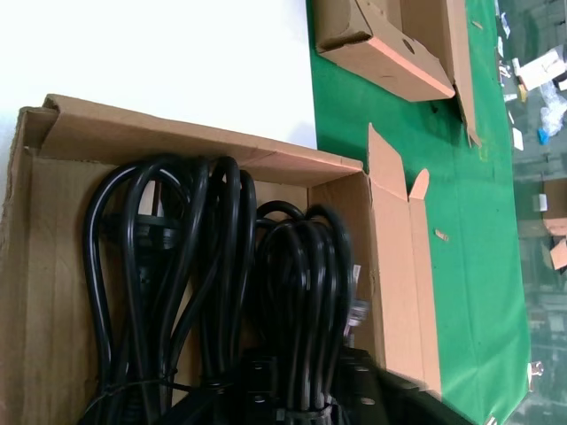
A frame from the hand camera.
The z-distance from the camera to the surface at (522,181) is 319 cm.
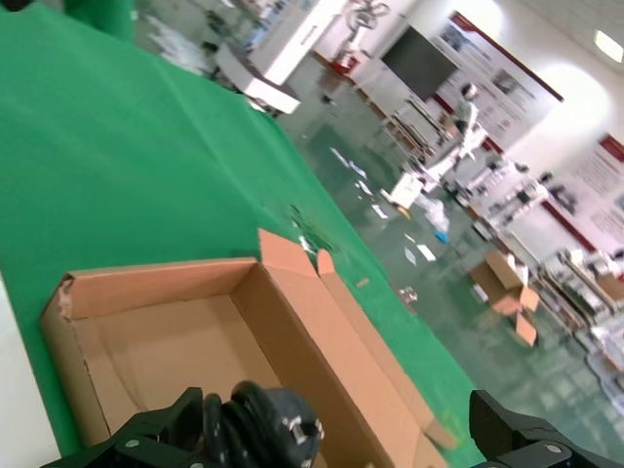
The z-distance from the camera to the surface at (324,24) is 282 cm.
